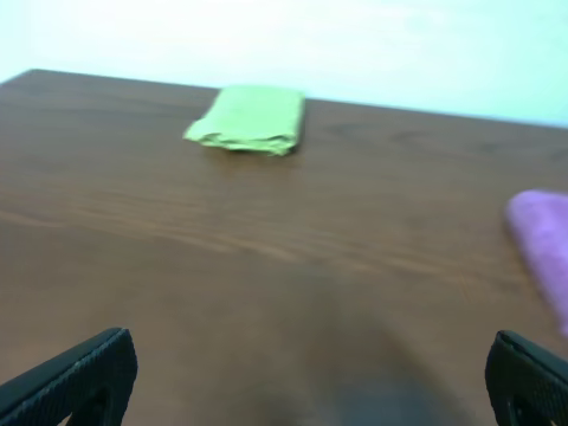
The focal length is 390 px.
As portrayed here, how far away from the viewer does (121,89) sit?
607 mm

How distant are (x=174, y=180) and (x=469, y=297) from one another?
0.310 meters

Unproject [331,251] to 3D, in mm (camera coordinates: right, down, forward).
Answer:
(43, 34, 341)

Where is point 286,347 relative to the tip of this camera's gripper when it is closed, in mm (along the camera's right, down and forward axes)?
(-3, 59, 172)

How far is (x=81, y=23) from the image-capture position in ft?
2.055

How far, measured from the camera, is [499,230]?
1.204ft

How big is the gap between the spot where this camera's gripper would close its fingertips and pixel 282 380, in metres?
0.171

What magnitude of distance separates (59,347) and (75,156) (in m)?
0.259

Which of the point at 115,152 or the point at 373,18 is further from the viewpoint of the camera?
the point at 373,18

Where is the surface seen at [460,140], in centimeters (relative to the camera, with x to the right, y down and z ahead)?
(24.1, -9.9, 50.8)

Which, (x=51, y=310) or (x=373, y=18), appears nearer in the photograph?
(x=51, y=310)

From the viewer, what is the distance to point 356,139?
0.504m

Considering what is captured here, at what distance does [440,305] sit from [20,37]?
76.3cm

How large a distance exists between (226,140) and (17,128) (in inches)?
10.79

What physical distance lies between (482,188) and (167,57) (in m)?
0.517

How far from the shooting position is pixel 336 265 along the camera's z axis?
328 millimetres

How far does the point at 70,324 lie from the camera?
28.0 centimetres

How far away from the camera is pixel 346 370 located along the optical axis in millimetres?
254

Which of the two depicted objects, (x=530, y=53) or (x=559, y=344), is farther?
(x=530, y=53)

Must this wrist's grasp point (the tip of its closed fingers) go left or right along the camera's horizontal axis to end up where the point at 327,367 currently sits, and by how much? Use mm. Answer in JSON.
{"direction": "right", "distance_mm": 24}

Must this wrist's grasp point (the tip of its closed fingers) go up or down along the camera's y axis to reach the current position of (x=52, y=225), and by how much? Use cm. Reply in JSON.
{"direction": "up", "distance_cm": 2.3}

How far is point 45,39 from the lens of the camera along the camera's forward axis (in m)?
0.656

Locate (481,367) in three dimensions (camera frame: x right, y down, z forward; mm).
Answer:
(136, 107, 255)

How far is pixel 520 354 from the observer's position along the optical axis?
78mm

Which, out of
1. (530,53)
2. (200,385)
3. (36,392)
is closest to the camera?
(36,392)

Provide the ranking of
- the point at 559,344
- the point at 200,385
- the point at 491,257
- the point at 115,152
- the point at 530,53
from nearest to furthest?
the point at 200,385 → the point at 559,344 → the point at 491,257 → the point at 115,152 → the point at 530,53

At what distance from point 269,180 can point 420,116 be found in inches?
11.17
